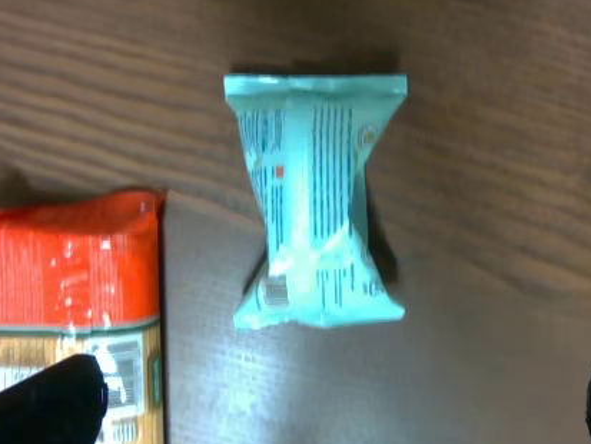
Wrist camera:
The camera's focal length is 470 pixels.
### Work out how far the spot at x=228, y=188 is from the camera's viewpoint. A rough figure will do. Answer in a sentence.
The camera is separated from the spot at x=228, y=188 by 10 in.

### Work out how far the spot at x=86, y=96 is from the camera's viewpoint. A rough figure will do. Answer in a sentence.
The camera is separated from the spot at x=86, y=96 by 10 in.

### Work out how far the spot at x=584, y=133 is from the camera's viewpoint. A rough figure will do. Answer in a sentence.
The camera is separated from the spot at x=584, y=133 by 10 in.

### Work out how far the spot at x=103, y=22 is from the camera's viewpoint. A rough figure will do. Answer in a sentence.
The camera is separated from the spot at x=103, y=22 by 10 in.

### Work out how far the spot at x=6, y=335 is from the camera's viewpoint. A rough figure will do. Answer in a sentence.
The camera is separated from the spot at x=6, y=335 by 9 in.

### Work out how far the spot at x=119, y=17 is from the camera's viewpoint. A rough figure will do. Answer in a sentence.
The camera is separated from the spot at x=119, y=17 by 10 in.

